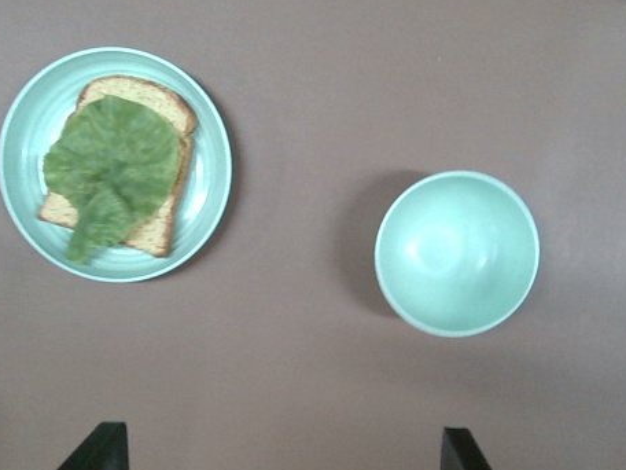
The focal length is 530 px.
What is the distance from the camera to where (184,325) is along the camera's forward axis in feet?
1.608

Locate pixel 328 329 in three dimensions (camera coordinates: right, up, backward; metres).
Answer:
(0.015, -0.087, -0.491)

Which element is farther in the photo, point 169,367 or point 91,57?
point 169,367

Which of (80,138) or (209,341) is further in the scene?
(209,341)

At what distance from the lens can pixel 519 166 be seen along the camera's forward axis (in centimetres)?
48.5

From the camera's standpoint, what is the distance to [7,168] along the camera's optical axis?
461mm

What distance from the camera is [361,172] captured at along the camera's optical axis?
484 millimetres

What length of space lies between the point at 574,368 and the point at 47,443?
1.655 feet

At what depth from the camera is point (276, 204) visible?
0.485m

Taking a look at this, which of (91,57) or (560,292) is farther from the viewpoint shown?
(560,292)

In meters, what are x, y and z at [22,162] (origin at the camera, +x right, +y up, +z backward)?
(-0.254, 0.063, -0.469)

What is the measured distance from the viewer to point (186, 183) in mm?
476

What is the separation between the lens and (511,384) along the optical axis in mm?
495

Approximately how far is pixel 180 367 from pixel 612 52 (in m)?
0.489

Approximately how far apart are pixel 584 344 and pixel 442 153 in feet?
0.738

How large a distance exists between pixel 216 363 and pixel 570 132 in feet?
1.274

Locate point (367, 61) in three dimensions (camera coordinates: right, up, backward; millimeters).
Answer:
(48, 154, -479)

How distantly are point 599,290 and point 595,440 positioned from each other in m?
0.146

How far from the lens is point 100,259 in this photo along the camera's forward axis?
1.566 feet

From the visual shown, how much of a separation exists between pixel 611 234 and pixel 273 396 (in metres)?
0.349

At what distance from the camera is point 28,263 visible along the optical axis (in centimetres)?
48.7
